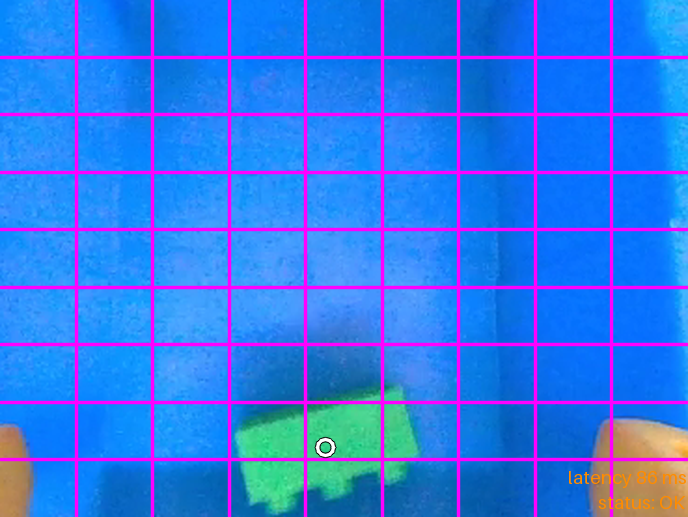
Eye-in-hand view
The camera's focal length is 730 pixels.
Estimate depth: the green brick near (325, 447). About 19.9 cm
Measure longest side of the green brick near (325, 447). About 4.8 cm
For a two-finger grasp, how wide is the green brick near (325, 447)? About 2.6 cm
